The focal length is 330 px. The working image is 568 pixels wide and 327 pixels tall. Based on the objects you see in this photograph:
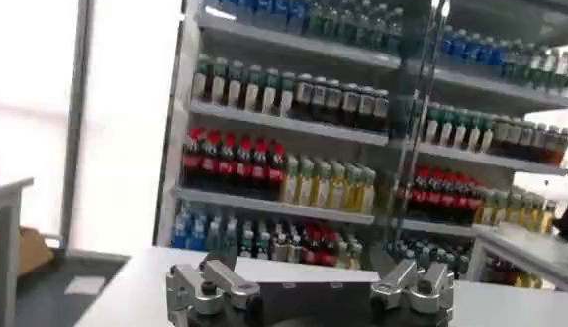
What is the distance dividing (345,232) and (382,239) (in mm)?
245

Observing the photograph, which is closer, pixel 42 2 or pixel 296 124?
pixel 296 124

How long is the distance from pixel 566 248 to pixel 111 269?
7.300ft

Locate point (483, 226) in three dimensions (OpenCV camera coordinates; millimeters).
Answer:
(840, 265, 1351)

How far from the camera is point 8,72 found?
176.1 cm

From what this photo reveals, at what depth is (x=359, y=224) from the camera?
5.233 feet

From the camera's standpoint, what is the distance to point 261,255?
141.1 cm

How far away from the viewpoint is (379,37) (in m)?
1.47

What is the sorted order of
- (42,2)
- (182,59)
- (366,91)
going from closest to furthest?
(182,59)
(366,91)
(42,2)

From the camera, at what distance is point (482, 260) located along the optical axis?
52.97 inches

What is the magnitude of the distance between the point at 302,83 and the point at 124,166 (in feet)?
3.86

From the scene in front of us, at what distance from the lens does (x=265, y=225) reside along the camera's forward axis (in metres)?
1.54

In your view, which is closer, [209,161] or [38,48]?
[209,161]

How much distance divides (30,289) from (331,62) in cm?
187.0

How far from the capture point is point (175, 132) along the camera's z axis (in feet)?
4.25

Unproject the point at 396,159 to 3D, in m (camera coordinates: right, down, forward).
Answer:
(0.476, -0.018, 1.379)

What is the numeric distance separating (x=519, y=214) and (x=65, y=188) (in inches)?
95.01

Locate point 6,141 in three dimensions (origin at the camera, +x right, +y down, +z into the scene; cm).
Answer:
(-153.0, -12.2, 180.5)

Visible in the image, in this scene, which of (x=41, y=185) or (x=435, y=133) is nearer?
(x=435, y=133)

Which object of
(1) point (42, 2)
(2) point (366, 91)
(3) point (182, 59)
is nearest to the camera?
(3) point (182, 59)

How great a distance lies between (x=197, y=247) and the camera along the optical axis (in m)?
1.37

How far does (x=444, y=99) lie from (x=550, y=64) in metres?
0.51

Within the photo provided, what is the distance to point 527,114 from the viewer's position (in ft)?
6.45
